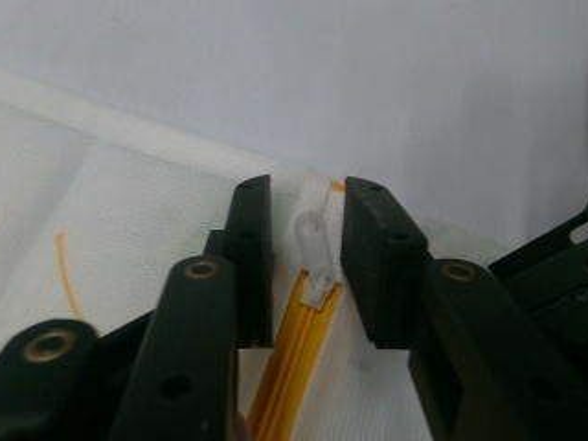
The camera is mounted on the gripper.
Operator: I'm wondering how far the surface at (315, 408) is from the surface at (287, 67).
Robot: approximately 11.3 cm
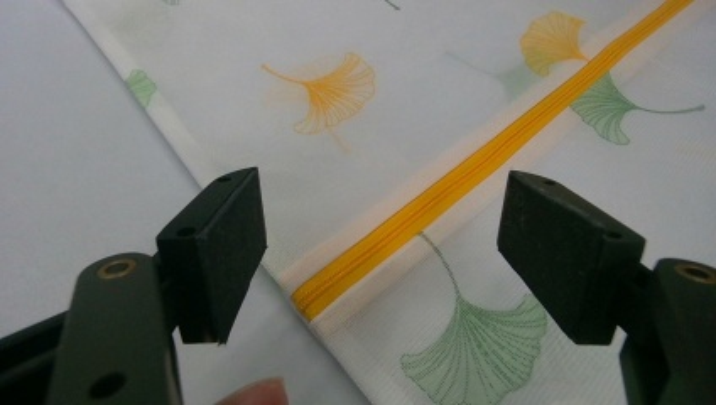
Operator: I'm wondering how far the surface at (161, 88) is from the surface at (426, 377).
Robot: approximately 17.8 cm
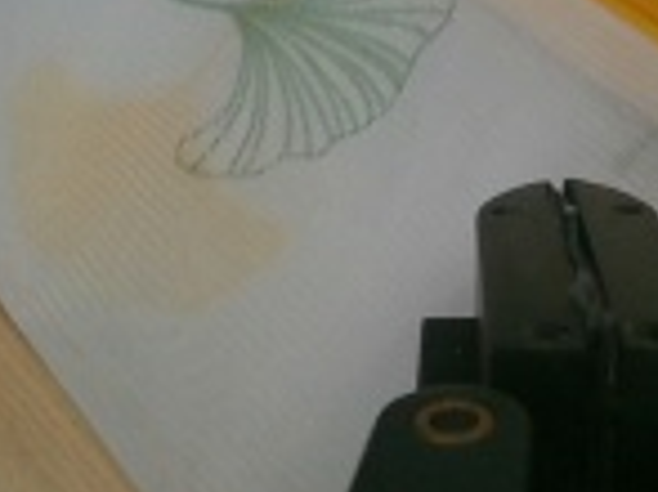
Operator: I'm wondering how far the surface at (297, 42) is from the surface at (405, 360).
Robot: approximately 5.4 cm
